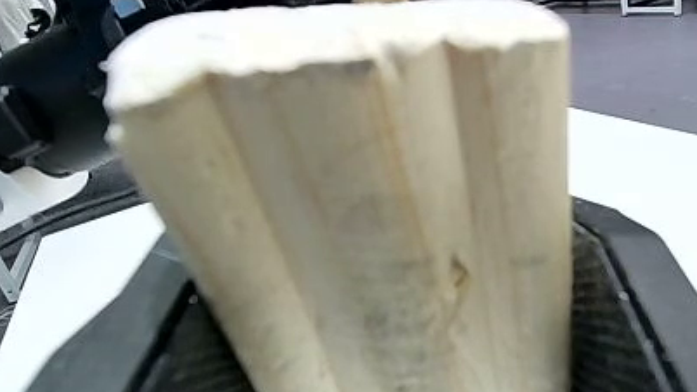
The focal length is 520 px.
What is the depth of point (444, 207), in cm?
6.2
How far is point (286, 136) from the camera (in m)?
0.06
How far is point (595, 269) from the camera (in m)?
0.07
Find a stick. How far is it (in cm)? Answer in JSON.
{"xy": [352, 167], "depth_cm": 5.9}
